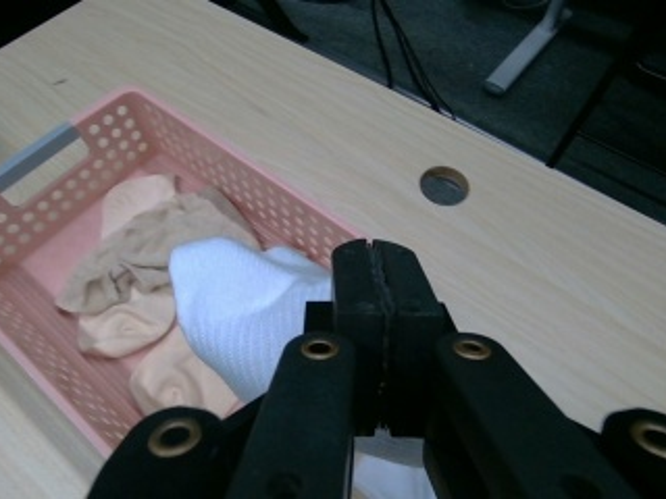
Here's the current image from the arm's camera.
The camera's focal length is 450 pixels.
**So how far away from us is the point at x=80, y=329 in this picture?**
36.9 cm

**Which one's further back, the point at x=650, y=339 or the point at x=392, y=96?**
the point at x=392, y=96

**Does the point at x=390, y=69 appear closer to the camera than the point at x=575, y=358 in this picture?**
nope

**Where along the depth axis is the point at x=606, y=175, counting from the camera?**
127.2 cm

